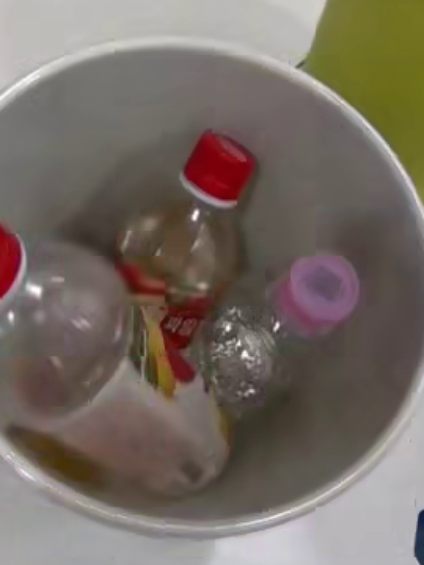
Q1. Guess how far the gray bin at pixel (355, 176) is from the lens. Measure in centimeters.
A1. The gray bin at pixel (355, 176) sits about 29.6 centimeters away.

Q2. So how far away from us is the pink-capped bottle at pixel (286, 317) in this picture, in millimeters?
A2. It's roughly 278 millimeters from the lens.

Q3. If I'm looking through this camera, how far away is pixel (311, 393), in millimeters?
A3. That's 320 millimeters.

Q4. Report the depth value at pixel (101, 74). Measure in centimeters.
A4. Depth: 27.4 centimeters.

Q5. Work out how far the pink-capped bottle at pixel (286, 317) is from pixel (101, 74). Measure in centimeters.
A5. I get 13.2 centimeters.

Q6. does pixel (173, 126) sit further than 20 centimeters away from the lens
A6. yep

